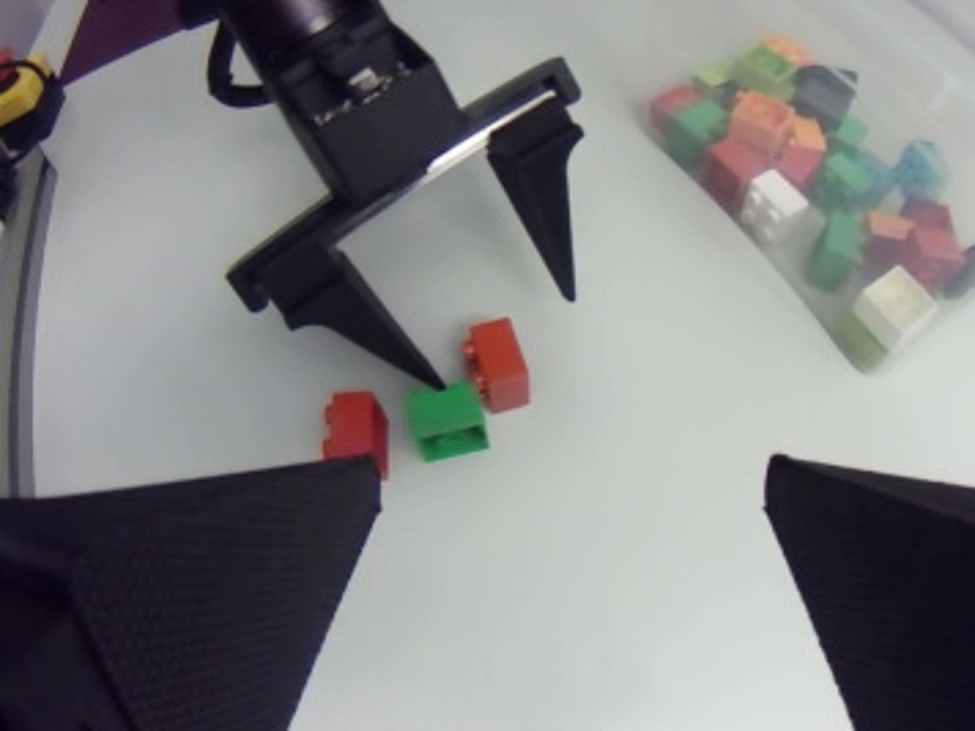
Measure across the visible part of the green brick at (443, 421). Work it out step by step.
True size ≈ 3.3 cm
Endpoints: (409, 429), (484, 412)
Size in pixels = √((484 - 409)² + (429 - 412)²) = 77 px
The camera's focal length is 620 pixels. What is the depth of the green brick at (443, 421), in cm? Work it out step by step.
Distance = focal length × true size / size in pixels = 620 × 3.3 / 77 = 26.6 cm
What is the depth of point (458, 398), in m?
0.261
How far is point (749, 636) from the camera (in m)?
0.239
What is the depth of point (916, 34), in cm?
33.0
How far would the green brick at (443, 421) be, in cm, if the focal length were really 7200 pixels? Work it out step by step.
Distance = focal length × true size / size in pixels = 7200 × 3.3 / 77 = 308.6 cm
